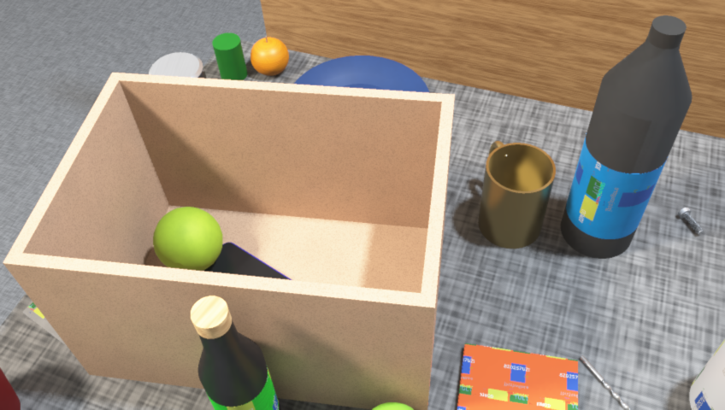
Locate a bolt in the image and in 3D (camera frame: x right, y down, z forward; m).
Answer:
[690, 219], at (0.411, 0.019, 0.869)

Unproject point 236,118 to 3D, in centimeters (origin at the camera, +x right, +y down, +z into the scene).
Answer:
(-14.2, -9.8, 78.2)

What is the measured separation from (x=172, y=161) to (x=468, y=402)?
45.3cm

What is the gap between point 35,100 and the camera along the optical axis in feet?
7.221

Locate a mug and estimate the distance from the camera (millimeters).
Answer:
(510, 207), 806 millimeters

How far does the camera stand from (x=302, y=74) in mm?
1096

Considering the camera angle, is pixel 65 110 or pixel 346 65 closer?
pixel 346 65

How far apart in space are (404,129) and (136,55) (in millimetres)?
1810

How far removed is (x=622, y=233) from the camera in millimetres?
813

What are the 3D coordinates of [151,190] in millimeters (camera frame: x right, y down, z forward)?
(-265, -18, 872)

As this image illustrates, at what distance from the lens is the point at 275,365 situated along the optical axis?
689 mm

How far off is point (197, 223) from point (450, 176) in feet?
1.141

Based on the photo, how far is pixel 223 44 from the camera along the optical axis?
1.048 m

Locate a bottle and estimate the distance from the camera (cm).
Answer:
(230,361), 59.1 cm

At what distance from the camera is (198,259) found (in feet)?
2.645

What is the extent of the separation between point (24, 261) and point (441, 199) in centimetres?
37.5

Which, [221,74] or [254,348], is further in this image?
[221,74]

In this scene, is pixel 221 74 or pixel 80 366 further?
pixel 221 74

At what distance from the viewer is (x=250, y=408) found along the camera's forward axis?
63.8cm

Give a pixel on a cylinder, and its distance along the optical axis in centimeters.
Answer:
[230, 56], 105.0 centimeters

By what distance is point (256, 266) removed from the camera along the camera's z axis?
0.850 m
